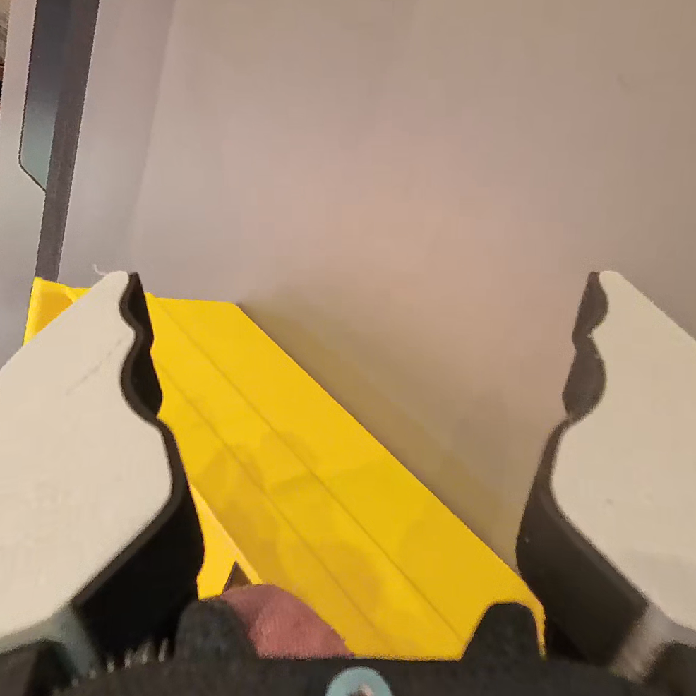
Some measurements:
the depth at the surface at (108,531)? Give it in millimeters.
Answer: 70
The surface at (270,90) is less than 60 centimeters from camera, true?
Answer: yes
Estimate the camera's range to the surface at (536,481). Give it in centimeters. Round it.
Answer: 7
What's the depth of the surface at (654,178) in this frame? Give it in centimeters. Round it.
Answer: 17
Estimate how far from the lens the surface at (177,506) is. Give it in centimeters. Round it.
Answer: 7
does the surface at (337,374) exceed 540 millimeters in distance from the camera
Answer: no
